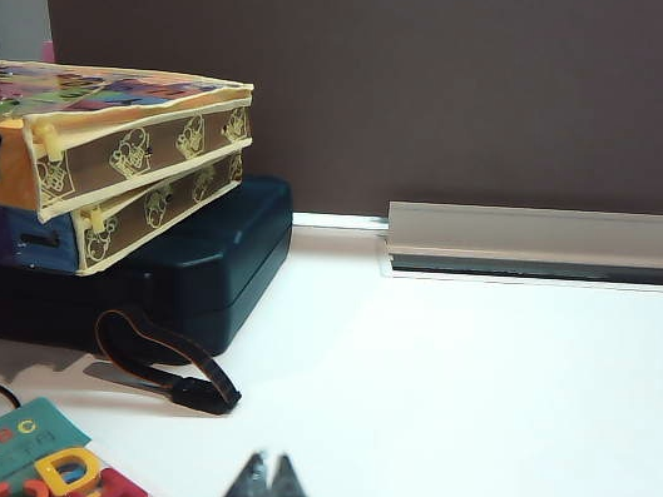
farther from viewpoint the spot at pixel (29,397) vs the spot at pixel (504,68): spot at pixel (504,68)
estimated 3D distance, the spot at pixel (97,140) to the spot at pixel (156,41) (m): 0.34
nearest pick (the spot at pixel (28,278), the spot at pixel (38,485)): spot at pixel (38,485)
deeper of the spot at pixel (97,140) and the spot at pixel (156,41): spot at pixel (156,41)
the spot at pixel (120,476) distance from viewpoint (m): 0.29
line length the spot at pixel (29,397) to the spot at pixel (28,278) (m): 0.09
